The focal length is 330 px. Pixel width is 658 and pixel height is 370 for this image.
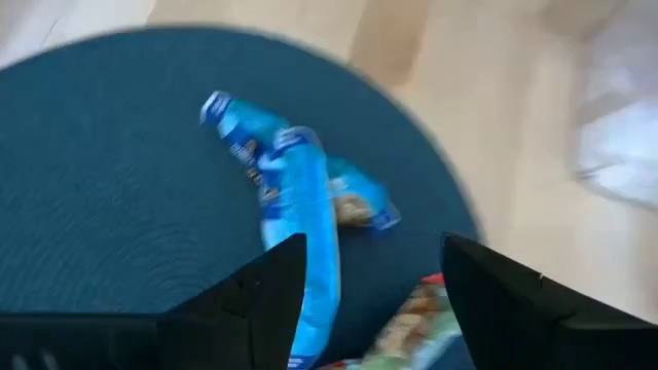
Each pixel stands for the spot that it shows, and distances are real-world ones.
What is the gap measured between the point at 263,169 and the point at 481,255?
0.133 metres

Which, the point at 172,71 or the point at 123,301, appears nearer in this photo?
the point at 123,301

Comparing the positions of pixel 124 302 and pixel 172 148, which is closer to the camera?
pixel 124 302

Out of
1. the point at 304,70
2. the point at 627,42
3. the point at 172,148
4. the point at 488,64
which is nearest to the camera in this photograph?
the point at 172,148

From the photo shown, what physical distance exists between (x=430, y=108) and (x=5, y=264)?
27.7 cm

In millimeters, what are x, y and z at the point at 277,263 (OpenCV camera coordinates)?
(-13, 18, 79)

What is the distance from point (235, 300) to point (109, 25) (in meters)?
0.249

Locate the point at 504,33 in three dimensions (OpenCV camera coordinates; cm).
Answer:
(14.0, -12.5, 26.7)

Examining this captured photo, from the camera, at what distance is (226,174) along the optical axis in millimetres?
210

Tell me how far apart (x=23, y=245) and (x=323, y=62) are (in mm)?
213

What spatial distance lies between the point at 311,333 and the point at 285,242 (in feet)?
0.327

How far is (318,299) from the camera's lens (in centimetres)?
17.4

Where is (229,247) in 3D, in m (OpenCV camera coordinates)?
(-0.061, 0.035, 0.200)

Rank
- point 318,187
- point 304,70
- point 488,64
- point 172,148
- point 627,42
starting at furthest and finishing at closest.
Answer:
1. point 627,42
2. point 488,64
3. point 304,70
4. point 172,148
5. point 318,187

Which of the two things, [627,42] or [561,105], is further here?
[627,42]

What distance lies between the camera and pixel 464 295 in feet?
0.282

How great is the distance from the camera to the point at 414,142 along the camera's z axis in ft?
0.761

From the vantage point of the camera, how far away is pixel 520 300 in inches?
2.49

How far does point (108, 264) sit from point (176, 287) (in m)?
0.040

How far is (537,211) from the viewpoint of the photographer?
0.772 ft

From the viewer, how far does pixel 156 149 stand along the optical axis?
8.16 inches

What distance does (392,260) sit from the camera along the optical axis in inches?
8.32

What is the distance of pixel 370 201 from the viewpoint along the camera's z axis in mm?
190
